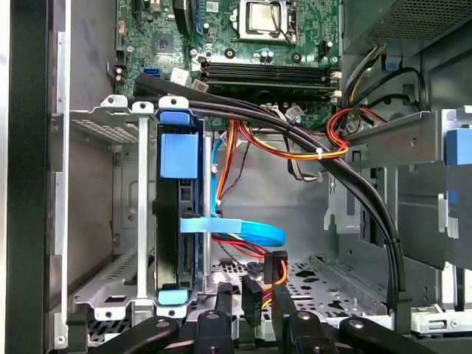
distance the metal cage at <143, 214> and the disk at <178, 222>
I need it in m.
0.021m

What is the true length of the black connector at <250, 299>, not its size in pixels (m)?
0.027m

